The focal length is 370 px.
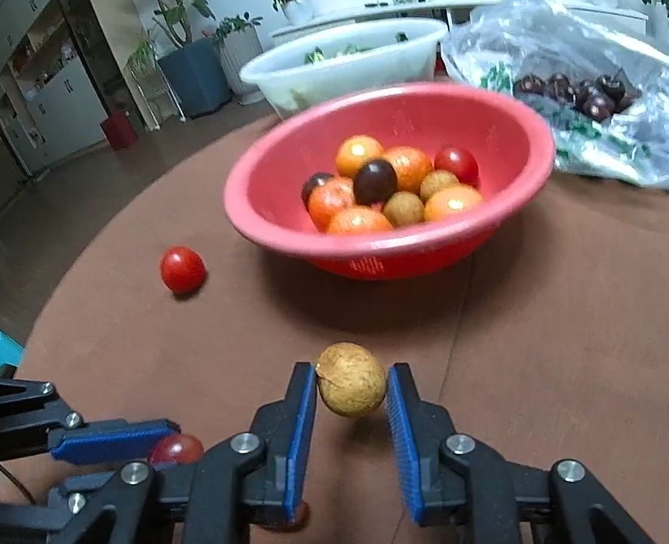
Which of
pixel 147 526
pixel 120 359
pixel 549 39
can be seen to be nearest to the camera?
pixel 147 526

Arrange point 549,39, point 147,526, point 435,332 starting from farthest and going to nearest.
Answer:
point 549,39 > point 435,332 > point 147,526

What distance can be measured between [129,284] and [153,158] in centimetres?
224.5

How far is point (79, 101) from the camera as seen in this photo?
8.876ft

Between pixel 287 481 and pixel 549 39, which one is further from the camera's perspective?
pixel 549 39

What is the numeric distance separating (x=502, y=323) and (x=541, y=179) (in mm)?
72

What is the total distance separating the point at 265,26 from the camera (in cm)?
199.0

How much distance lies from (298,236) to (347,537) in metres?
0.127

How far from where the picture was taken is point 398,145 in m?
0.283

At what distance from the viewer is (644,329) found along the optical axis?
0.136m

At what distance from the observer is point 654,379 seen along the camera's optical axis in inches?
4.65

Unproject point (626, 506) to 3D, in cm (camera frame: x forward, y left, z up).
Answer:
(8.8, -11.3, -9.1)

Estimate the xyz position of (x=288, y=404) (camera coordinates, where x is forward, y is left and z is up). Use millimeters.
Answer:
(95, 12, -35)

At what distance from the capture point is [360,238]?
5.73 inches

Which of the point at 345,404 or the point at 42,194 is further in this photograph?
the point at 42,194

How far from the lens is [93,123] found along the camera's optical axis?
9.398 feet

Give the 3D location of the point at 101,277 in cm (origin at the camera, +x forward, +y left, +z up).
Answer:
(30.8, 22.6, -0.4)

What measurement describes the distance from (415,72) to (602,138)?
195 mm

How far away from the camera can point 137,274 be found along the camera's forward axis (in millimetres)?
289

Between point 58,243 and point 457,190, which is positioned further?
point 58,243

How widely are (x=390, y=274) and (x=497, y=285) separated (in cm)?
5.9

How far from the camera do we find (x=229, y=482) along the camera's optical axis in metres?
0.064
